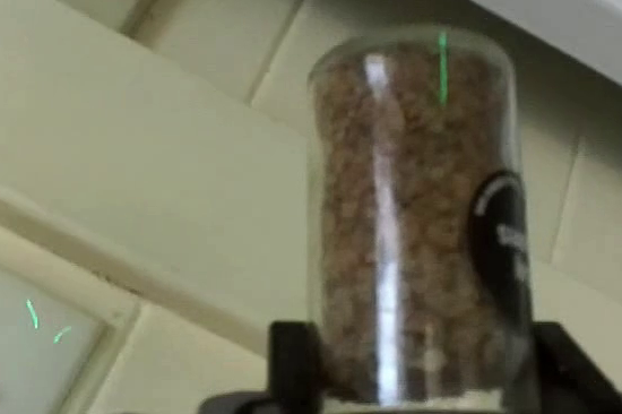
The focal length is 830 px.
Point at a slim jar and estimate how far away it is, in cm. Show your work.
Pixel: (415, 227)
Edges: (310, 246), (523, 232)
Span in the image = sqrt((523 - 310)^2 + (246 - 232)^2) = 213 px
Actual span: about 4.0 cm
Distance = focal length * actual span / span in the image = 830 * 4.0 / 213 = 15.6 cm
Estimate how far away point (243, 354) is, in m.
0.33
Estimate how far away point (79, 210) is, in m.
0.32
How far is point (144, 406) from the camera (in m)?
0.31
